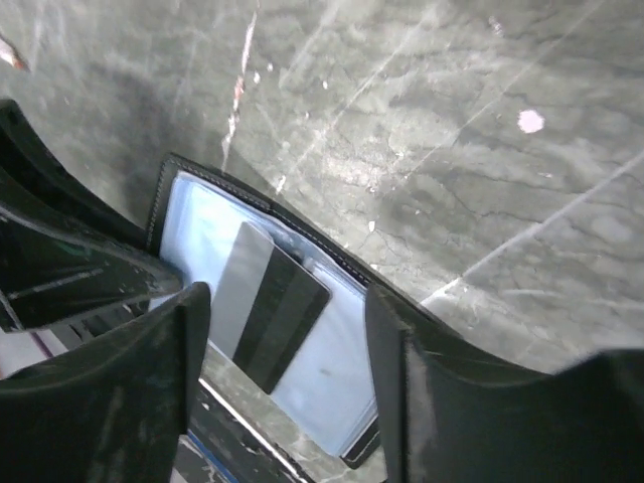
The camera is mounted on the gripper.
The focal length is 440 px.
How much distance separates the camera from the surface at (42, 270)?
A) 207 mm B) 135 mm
A
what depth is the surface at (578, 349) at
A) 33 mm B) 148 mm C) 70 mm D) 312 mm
B
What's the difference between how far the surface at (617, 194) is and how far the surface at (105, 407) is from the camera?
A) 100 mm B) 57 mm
B
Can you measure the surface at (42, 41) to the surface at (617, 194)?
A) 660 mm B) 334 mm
B
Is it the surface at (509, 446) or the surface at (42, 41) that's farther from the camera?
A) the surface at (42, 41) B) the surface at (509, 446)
A
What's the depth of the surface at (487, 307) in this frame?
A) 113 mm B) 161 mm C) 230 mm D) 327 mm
B
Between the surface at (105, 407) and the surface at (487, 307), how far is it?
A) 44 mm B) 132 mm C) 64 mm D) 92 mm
B
